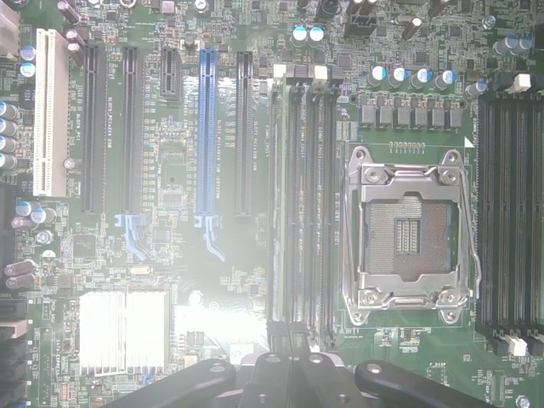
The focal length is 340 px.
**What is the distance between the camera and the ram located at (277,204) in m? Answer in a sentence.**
From where the picture was taken, the ram located at (277,204) is about 0.191 m away.

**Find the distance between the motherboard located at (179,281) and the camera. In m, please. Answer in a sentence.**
The camera sees the motherboard located at (179,281) at a depth of 0.188 m.

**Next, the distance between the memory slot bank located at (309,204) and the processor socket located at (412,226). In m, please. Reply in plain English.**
Straight-line distance, the memory slot bank located at (309,204) to the processor socket located at (412,226): 0.062 m.

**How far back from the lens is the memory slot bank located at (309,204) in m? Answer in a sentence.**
The memory slot bank located at (309,204) sits 0.191 m from the camera.

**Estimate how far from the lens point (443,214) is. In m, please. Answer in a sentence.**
From the viewpoint of this photo, point (443,214) is 0.196 m away.

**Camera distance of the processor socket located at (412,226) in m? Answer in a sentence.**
The processor socket located at (412,226) has a depth from the camera of 0.194 m.

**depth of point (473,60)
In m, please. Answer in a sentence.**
From the lens, point (473,60) is about 0.200 m away.

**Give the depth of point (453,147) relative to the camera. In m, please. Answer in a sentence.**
The distance from the camera to point (453,147) is 0.199 m.

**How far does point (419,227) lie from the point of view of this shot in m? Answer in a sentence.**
Along the camera's viewing axis, point (419,227) is 0.195 m out.

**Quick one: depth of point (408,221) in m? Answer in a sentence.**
The distance between the camera and point (408,221) comes out to 0.194 m.

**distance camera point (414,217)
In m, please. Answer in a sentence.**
From the lens, point (414,217) is about 0.194 m away.

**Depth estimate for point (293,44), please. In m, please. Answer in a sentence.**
From where the picture was taken, point (293,44) is about 0.193 m away.

